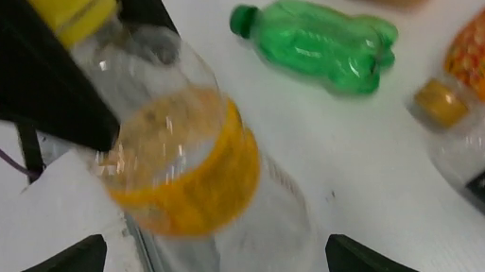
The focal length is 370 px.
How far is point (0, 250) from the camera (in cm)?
48.7
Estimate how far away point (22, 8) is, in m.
0.08
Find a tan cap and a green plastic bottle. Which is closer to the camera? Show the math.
Tan cap: pixel (436, 99), depth ≈ 26.7 cm
Green plastic bottle: pixel (305, 38), depth ≈ 31.9 cm
Comparison: 26.7 < 31.9
Closer: tan cap
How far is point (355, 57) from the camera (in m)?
0.29
